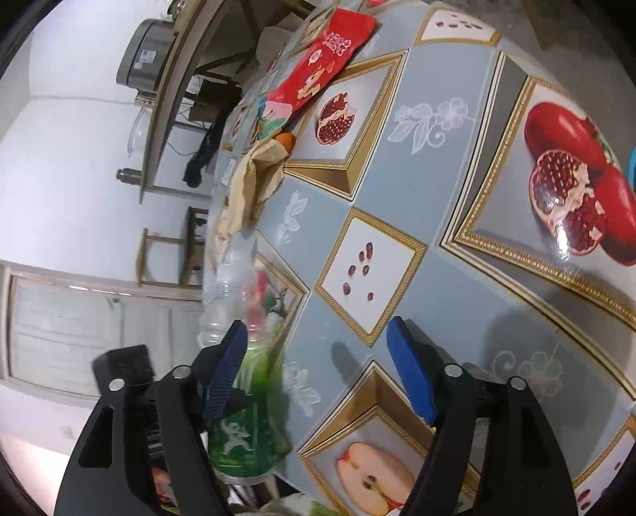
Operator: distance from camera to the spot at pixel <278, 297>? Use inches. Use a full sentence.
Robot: The estimated depth of the spot at pixel <278, 297> from the camera is 8.8 in.
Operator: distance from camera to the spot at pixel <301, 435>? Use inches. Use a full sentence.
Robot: The estimated depth of the spot at pixel <301, 435> from the camera is 6.7 in.
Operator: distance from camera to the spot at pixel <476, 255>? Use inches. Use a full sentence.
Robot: The estimated depth of the spot at pixel <476, 255> from the camera is 3.6 in.
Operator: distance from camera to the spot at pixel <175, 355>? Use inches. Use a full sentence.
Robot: The estimated depth of the spot at pixel <175, 355> from the camera is 59.7 in.
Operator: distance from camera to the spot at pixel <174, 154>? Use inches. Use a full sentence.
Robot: The estimated depth of the spot at pixel <174, 154> from the camera is 50.0 in.
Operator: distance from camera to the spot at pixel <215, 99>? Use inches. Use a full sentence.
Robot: The estimated depth of the spot at pixel <215, 99> from the camera is 51.4 in.
